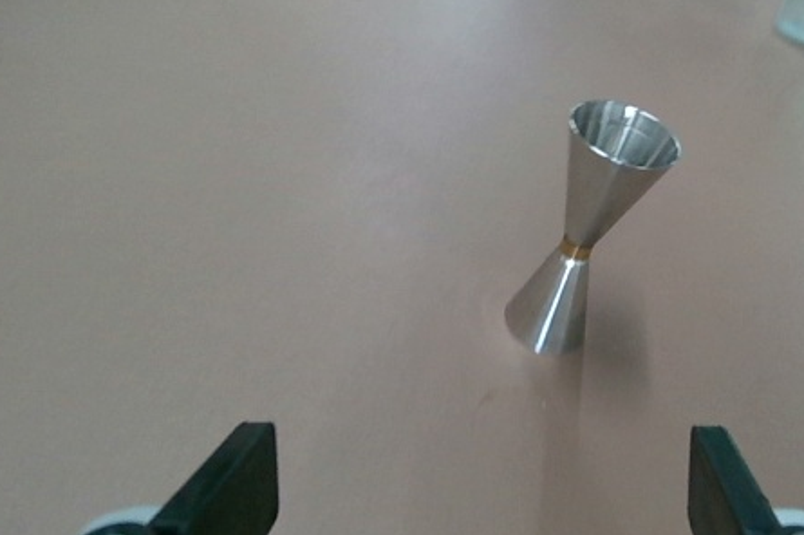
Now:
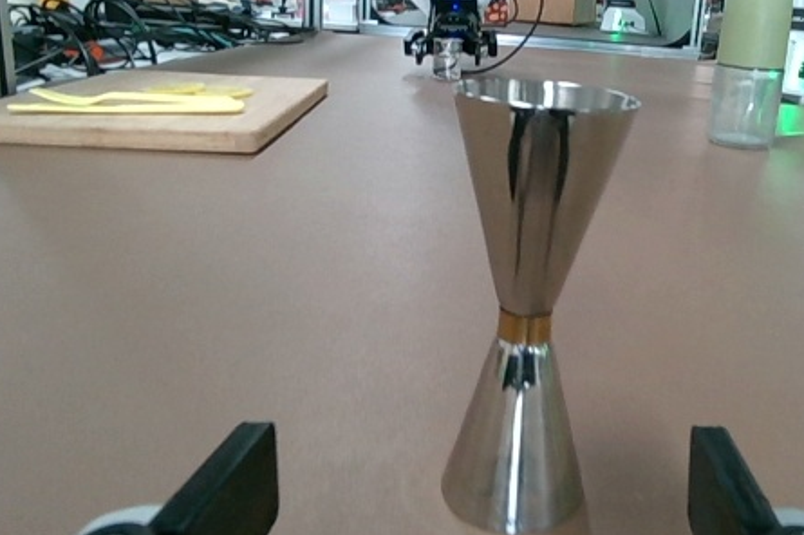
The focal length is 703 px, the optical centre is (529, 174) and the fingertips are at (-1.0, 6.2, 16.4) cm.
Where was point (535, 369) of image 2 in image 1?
[575, 273]
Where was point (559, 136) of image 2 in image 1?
[624, 180]
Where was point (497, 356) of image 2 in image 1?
[555, 259]
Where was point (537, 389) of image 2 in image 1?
[573, 283]
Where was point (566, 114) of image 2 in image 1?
[630, 169]
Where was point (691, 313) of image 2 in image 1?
[693, 220]
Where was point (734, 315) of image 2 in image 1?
[724, 229]
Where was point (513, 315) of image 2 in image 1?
[571, 242]
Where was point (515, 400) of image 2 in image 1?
[559, 286]
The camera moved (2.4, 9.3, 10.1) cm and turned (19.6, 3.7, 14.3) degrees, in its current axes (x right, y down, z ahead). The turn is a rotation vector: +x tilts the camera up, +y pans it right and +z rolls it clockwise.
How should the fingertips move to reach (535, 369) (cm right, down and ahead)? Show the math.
Same point in image 1: (575, 273)
Lens distortion: small
With the camera's turn undone = (575, 273) rotated by (-19.6, -3.7, -14.3) degrees = (590, 527)
Shift in y = 527 − 369 = 158 px
Pixels from centre = 527 − 174 = 353 px
Depth = (focal length × move down − pixels from centre × move ahead) / shift = (703 × 9.3 − 353 × 10.1) / 158 = (6537.9 − 3565.3) / 158 = 2972.6 / 158 = 18.8 cm
Right of the camera = (x − centre x) × depth / focal length = (535 − 529) × 18.8 / 703 = 0.2 cm
Down from the camera = (y − centre y) × depth / focal length = (369 − 174) × 18.8 / 703 = 5.2 cm
Offset = (right, down, depth) − fingertips = (0.2, 5.2, 18.8) − (-1.0, 6.2, 16.4) = (1.2, -1.0, 2.4) cm
Is that point where the fingertips would close? no
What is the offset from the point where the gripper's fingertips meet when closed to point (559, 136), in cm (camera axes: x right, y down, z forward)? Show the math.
Same point in image 1: (624, 180)
Lens distortion: small
With the camera's turn undone = (624, 180) rotated by (-19.6, -3.7, -14.3) degrees = (612, 408)
Shift in y = 408 − 136 = 272 px
Pixels from centre = 408 − 174 = 234 px
Depth = (focal length × move down − pixels from centre × move ahead) / shift = (703 × 9.3 − 234 × 10.1) / 272 = (6537.9 − 2363.4) / 272 = 4174.5 / 272 = 15.3 cm
Right of the camera = (x − centre x) × depth / focal length = (559 − 529) × 15.3 / 703 = 0.7 cm
Down from the camera = (y − centre y) × depth / focal length = (136 − 174) × 15.3 / 703 = -0.8 cm
Offset = (right, down, depth) − fingertips = (0.7, -0.8, 15.3) − (-1.0, 6.2, 16.4) = (1.7, -7.0, -1.1) cm
Is that point where the fingertips would close? no
